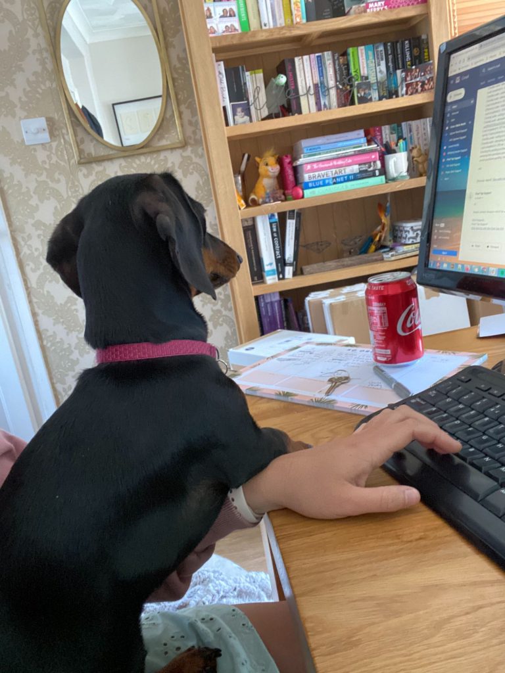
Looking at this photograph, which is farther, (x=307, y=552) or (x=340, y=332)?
(x=340, y=332)

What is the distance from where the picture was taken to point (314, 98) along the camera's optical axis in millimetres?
1931

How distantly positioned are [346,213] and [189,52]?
87 cm

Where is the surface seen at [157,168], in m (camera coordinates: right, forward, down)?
(-0.40, 2.22, -0.70)

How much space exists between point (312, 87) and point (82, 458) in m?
1.73

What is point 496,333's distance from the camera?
0.90m

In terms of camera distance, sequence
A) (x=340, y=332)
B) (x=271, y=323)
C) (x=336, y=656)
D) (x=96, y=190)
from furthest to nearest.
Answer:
(x=271, y=323) → (x=340, y=332) → (x=96, y=190) → (x=336, y=656)

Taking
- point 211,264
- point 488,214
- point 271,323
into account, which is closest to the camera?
point 488,214

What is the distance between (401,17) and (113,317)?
1.71 meters

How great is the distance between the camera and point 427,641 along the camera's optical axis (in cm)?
32

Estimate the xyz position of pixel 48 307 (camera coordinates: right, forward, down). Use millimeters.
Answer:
(-871, 2283, -125)

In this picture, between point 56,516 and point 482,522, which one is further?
point 56,516

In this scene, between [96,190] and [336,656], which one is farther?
[96,190]

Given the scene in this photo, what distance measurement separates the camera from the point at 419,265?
0.85 metres

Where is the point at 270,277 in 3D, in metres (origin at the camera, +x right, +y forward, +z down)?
(0.07, 2.00, -0.22)

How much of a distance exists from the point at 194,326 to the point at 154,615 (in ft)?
1.45

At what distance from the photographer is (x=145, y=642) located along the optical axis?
0.75m

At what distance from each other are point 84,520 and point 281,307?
60.4 inches

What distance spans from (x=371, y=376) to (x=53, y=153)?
187 cm

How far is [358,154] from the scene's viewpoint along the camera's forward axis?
1.94 m

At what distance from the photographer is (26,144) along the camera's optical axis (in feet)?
7.02

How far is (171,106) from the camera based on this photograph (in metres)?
2.16

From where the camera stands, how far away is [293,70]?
74.8 inches
